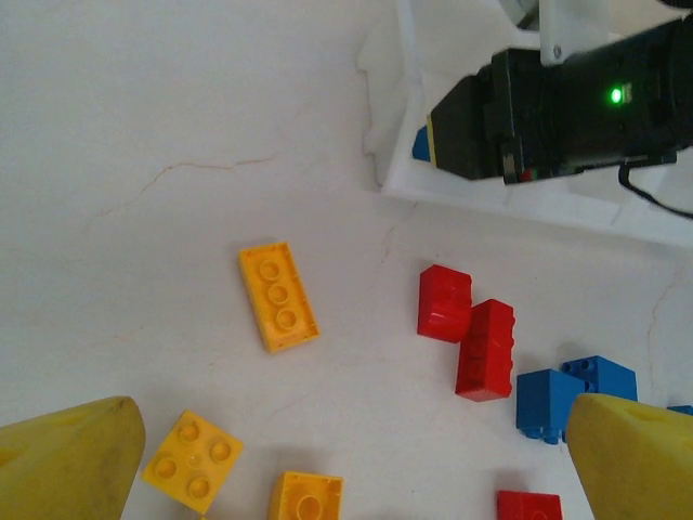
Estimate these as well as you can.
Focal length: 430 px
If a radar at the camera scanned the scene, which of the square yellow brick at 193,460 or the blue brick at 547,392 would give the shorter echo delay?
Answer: the square yellow brick
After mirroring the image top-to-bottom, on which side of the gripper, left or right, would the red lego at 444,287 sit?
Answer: right
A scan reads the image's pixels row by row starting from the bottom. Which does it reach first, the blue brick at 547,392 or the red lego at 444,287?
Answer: the blue brick
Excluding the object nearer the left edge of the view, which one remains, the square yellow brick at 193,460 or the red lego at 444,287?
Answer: the red lego
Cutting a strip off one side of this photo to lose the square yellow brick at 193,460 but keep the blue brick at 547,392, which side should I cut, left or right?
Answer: left
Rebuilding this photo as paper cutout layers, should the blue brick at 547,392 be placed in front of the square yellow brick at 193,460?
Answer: no
